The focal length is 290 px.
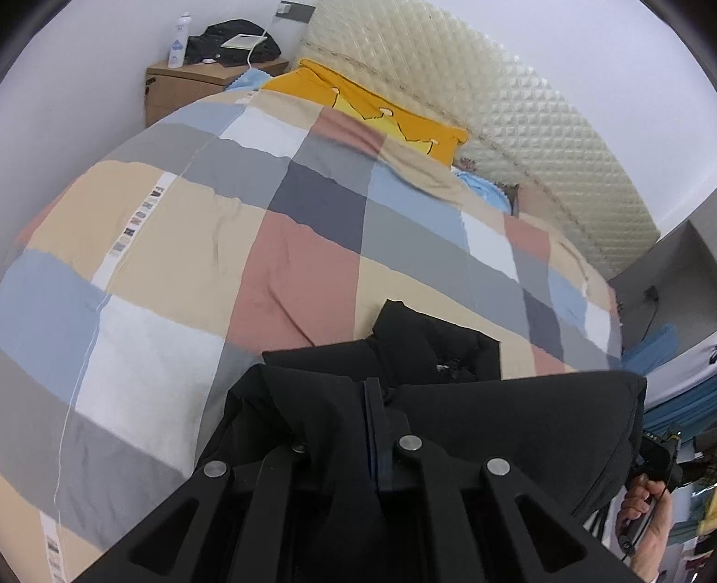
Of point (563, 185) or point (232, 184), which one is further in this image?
point (563, 185)

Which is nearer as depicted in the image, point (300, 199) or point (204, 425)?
point (204, 425)

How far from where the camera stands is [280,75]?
662 millimetres

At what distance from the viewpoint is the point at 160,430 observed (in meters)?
0.224

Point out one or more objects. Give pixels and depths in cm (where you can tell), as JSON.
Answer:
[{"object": "wooden nightstand", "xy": [193, 83]}, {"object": "yellow pillow", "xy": [382, 116], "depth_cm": 70.9}, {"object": "black garment", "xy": [521, 426]}, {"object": "checked quilt", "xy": [183, 232], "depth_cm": 35.7}, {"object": "black bag", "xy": [210, 46]}, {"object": "plastic bottle", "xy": [179, 46]}]

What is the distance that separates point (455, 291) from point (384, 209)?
0.222 metres

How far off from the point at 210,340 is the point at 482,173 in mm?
1056

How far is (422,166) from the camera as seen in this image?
2.233ft

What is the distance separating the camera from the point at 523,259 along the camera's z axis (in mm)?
733

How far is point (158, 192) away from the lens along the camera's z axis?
36.9 centimetres

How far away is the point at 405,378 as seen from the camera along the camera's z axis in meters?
0.341

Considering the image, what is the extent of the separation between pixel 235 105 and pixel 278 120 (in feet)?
0.445

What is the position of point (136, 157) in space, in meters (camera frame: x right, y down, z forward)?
(-0.428, -0.275, 0.382)

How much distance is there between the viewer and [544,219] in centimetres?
85.3

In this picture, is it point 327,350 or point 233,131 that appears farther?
point 233,131

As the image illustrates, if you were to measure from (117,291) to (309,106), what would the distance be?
621 millimetres

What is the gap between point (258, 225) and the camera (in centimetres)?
42.1

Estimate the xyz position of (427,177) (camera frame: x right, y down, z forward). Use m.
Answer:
(0.179, -0.300, 0.690)
